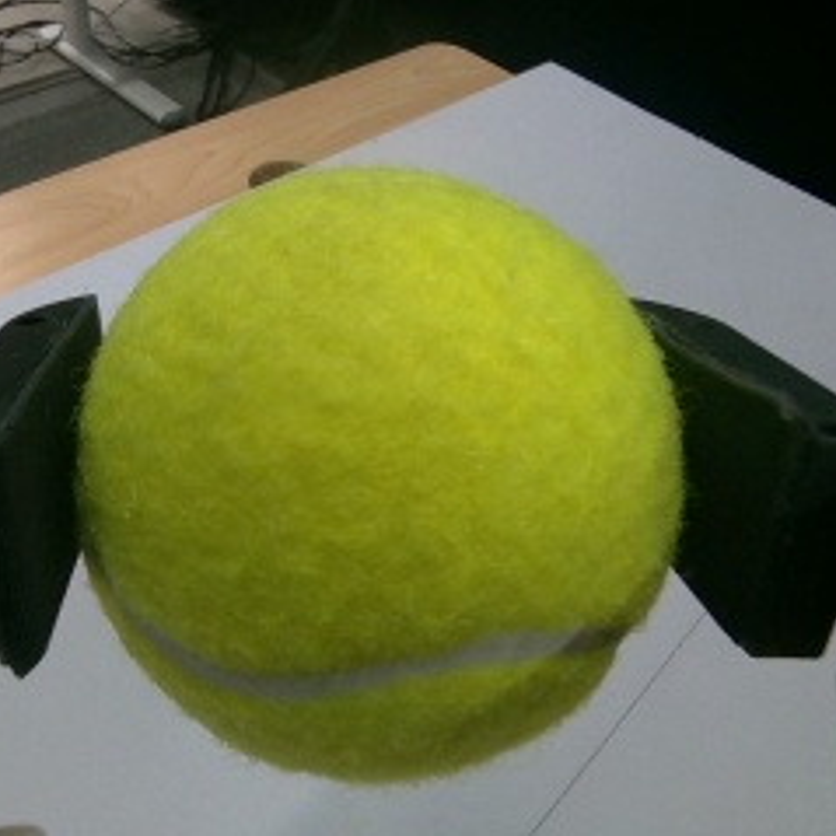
Estimate the distance from the camera to the yellow-green tennis ball. (in meters) Tell me briefly.
Answer: The yellow-green tennis ball sits about 0.070 m away.
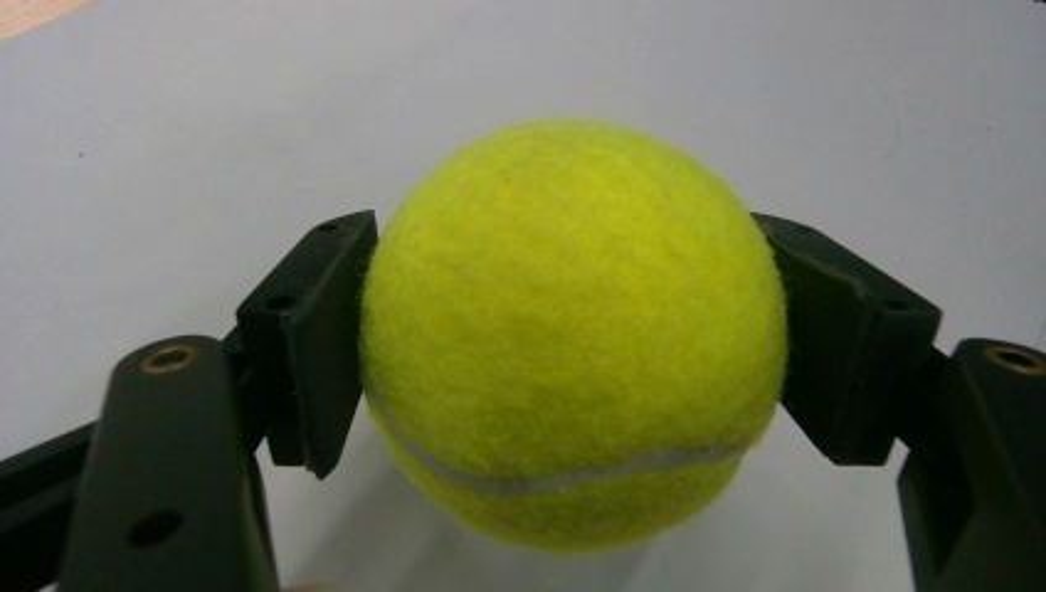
Estimate the distance from the camera to the yellow-green tennis ball. (in meters) Tell me briefly.
Answer: The yellow-green tennis ball sits about 0.071 m away.
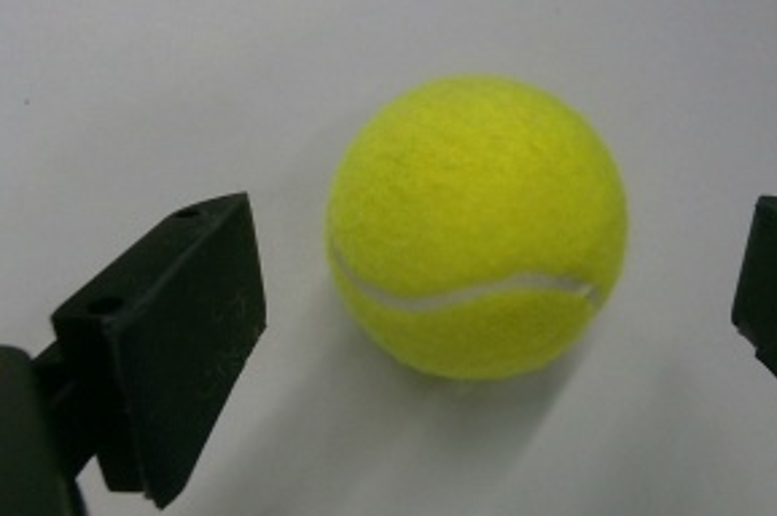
Estimate the distance from the camera to the yellow-green tennis ball. (in meters) Tell me briefly.
Answer: The yellow-green tennis ball sits about 0.101 m away.
